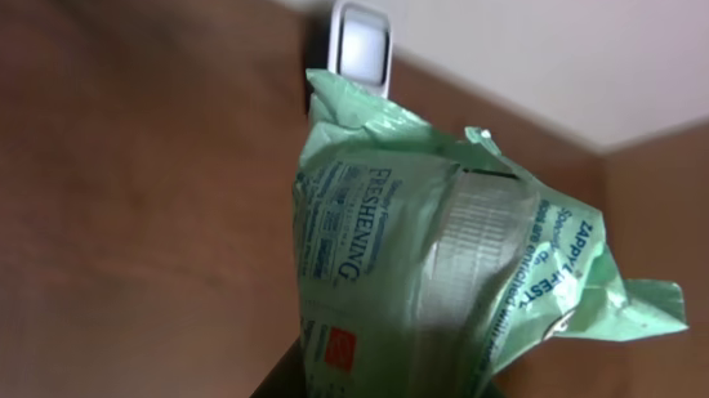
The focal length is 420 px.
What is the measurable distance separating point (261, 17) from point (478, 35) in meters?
0.30

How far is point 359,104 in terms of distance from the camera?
9.4cm

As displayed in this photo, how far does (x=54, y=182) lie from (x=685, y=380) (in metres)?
1.08

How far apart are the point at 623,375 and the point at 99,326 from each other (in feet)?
3.16

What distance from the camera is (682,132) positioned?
2.801ft

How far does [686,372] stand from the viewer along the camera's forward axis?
797 millimetres

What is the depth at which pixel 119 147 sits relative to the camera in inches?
14.97

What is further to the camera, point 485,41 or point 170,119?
point 485,41

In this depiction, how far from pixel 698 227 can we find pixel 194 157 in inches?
37.14

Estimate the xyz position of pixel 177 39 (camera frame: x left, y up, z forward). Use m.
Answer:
(0.178, 0.161, 0.427)

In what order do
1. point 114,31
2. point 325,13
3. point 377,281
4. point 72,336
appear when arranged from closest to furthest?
point 377,281 → point 72,336 → point 114,31 → point 325,13

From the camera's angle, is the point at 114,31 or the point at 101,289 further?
the point at 114,31

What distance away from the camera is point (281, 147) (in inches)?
18.70

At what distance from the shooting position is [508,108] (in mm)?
769

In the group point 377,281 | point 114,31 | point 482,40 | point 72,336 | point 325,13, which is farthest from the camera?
point 482,40

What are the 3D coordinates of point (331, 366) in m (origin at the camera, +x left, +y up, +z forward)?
(0.004, -0.027, 0.067)

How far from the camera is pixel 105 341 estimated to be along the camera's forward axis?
348mm

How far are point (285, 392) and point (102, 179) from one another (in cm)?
36.7

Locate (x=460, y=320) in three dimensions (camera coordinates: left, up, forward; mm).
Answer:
(-17, -19, 64)

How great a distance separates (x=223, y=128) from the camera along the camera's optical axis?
17.31 inches

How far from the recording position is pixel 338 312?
68mm

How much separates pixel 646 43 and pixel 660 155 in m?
0.40
